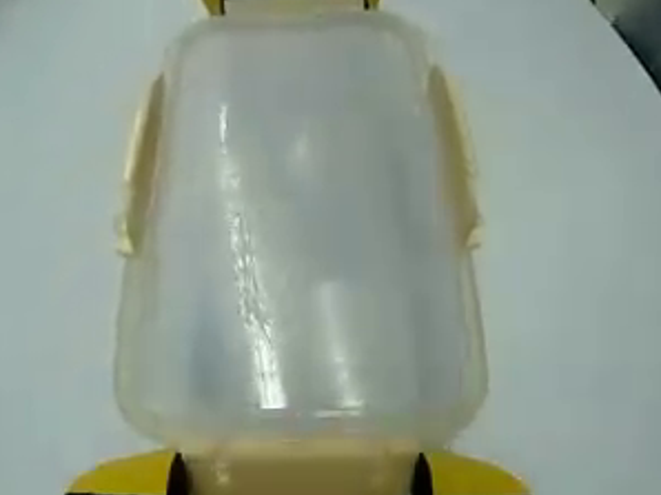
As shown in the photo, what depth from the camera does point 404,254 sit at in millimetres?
157

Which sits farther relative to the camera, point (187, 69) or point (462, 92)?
point (462, 92)

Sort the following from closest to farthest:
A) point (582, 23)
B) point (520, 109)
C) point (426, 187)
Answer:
point (426, 187) → point (520, 109) → point (582, 23)

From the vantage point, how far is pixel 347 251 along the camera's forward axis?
156 millimetres

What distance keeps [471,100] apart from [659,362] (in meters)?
0.184

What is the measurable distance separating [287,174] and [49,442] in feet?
0.598

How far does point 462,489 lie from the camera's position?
0.088 meters

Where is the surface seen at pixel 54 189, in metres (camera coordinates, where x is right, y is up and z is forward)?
(-0.173, 0.036, 0.256)

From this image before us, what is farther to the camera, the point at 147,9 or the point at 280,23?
the point at 147,9

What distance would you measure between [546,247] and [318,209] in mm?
133

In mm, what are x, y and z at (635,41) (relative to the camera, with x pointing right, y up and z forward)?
(249, 163, 292)

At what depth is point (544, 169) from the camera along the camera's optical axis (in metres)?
0.243

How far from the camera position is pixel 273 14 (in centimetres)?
18.8

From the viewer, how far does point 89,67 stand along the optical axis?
30.1cm

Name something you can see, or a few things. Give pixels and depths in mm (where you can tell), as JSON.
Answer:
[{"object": "yellow side latches", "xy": [138, 156], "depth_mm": 144}, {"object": "clear plastic food container", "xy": [300, 234]}]

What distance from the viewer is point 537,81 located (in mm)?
270

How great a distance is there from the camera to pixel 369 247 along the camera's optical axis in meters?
0.157

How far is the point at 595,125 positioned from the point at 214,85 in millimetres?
228
